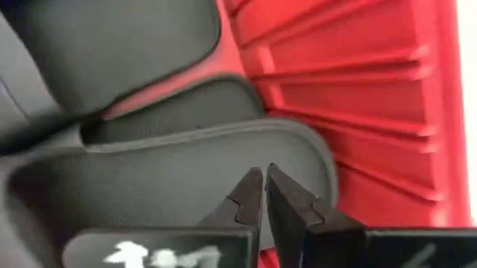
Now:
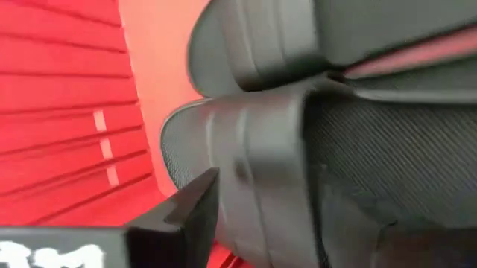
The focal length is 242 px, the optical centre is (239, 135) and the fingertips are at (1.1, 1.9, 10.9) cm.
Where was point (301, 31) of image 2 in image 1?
[35, 96]
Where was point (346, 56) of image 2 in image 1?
[94, 104]
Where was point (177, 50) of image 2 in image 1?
out of view
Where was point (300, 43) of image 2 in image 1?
[39, 106]
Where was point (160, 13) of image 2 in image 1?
out of view
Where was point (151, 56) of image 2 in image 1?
out of view
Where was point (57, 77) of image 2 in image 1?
out of view
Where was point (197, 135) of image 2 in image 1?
out of view
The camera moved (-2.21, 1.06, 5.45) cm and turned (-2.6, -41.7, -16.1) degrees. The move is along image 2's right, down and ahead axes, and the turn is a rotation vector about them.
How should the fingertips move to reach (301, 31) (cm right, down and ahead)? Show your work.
Same point in image 1: (35, 96)
Lens distortion: small
Without the rotation = (35, 96) rotated by (2.6, 41.7, 16.1) degrees = (258, 73)
Disparity in x = 258 - 301 = -43 px
Pixels from centre = 258 - 239 = 19 px
Depth = (focal length * move right - pixels from centre * move ahead) / disparity = (242 * (-2.21) - 19 * 5.45) / (-43) = (-534.82 - 103.55) / (-43) = -638.37 / (-43) = 14.8 cm
Right of the camera = (x - centre x) * depth / focal length = (301 - 239) * 14.8 / 242 = 3.8 cm
Down from the camera = (y - centre y) * depth / focal length = (31 - 135) * 14.8 / 242 = -6.4 cm
Offset = (right, down, depth) - fingertips = (3.8, -6.4, 14.8) - (1.1, 1.9, 10.9) = (2.7, -8.3, 3.9) cm
Between the fingers? no
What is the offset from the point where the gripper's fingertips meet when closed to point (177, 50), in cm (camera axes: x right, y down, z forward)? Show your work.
Same point in image 1: out of view, so can't triangulate
Depth ≈ 26.3 cm
Right of the camera ≈ -6.8 cm
Down from the camera ≈ -9.4 cm
Offset = (right, down, depth) - fingertips = (-6.8, -9.4, 26.3) - (1.1, 1.9, 10.9) = (-7.9, -11.3, 15.4) cm
Between the fingers? no
